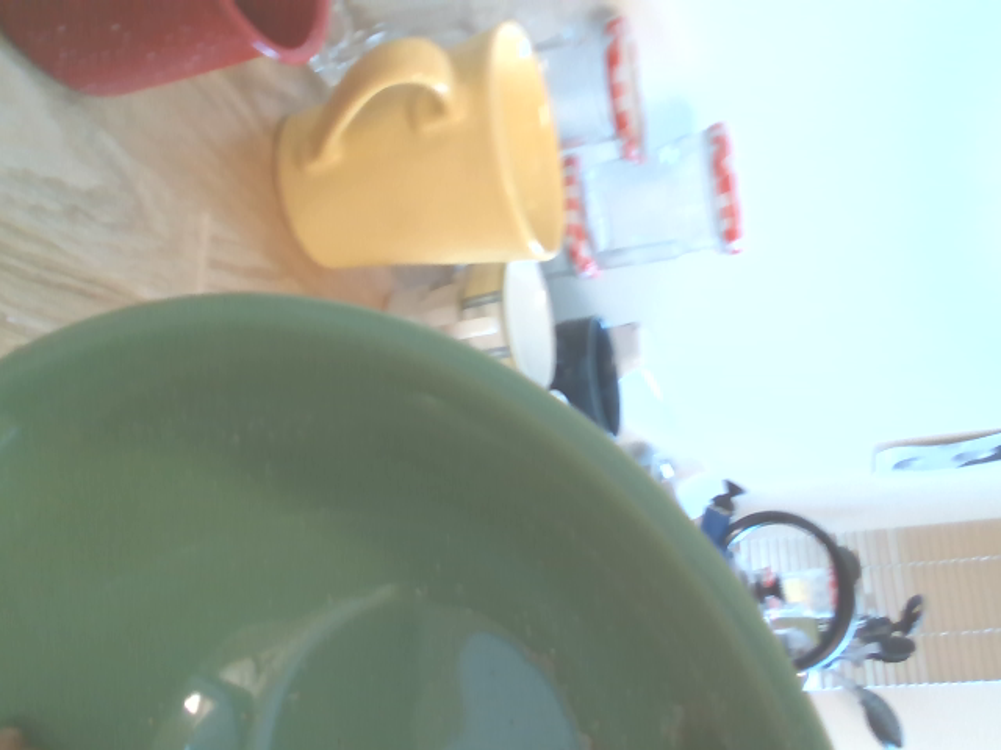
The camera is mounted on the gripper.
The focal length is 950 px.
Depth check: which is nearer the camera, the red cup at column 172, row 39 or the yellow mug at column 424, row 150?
The red cup is closest.
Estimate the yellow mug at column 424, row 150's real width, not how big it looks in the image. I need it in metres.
I'd put it at 0.13m.
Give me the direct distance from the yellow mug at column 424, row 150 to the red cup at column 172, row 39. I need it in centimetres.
Around 12cm, point to point.
